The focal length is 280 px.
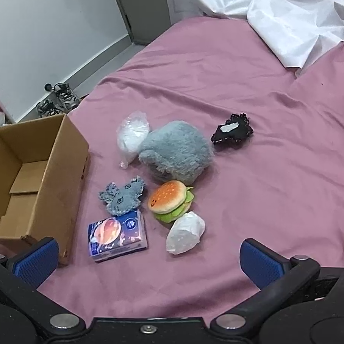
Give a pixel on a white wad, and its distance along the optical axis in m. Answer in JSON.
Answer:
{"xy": [185, 233], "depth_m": 0.283}

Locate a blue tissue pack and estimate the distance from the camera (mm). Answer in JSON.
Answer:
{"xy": [117, 235], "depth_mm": 325}

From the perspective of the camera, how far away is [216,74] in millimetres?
498

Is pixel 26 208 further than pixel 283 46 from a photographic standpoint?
No

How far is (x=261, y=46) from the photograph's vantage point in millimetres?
525

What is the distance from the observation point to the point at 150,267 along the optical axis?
31.0cm

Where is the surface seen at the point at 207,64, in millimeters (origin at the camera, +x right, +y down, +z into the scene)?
(72, -209, 525)

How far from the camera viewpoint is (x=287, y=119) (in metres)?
0.39

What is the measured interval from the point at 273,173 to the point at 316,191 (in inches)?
2.33

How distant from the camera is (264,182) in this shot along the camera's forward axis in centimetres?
33.2

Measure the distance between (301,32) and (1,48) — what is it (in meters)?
1.26

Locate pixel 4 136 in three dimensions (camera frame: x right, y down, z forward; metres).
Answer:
(-0.279, -0.060, 0.413)

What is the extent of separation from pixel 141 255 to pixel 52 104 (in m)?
1.12

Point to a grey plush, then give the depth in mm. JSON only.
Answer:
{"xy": [176, 151], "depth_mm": 322}

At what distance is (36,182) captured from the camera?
16.93 inches

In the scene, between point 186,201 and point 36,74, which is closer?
point 186,201

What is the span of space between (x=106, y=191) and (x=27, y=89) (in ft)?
3.92

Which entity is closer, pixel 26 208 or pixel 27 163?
pixel 26 208

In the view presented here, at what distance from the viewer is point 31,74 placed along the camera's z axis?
127.0 centimetres

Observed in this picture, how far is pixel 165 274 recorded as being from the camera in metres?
0.30

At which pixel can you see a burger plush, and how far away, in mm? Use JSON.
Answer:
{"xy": [170, 201], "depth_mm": 315}
